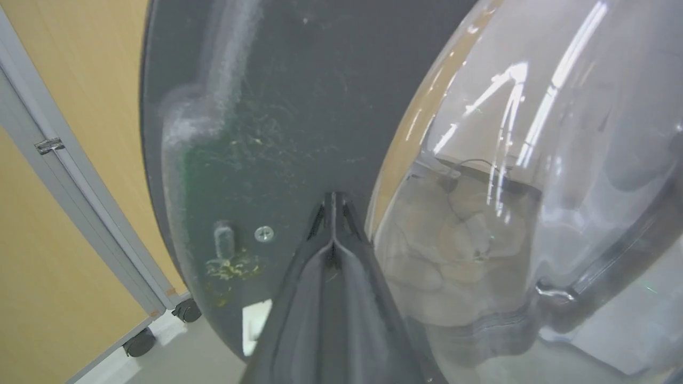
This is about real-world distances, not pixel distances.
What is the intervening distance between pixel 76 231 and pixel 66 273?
89mm

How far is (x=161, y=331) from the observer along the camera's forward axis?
667mm

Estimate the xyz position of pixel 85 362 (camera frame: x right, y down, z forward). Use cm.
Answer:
(-55.5, 39.4, 53.7)

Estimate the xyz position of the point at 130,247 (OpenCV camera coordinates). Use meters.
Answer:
(-0.414, 0.126, 0.514)

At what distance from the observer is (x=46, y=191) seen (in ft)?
1.275

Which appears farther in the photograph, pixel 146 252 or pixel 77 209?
pixel 146 252

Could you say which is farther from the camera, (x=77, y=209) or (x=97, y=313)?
(x=97, y=313)

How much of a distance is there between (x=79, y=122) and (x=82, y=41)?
121mm

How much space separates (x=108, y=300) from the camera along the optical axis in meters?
0.523

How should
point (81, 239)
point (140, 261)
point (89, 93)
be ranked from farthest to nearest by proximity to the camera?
point (140, 261), point (81, 239), point (89, 93)

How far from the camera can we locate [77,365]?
524 mm

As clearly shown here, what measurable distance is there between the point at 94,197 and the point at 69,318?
0.264 metres

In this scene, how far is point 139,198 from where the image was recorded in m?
0.488

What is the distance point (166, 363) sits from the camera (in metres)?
0.597

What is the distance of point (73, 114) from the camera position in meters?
0.379

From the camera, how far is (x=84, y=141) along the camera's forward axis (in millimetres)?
400

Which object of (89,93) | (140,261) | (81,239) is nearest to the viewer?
(89,93)

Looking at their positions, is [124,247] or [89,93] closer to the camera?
[89,93]

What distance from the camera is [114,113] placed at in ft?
1.349

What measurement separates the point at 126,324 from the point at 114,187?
34.6 centimetres

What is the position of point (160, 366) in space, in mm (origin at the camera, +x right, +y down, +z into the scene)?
(-414, 428, 591)

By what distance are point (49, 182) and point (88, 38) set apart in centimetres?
23.1

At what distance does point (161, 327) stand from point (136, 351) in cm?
7.6
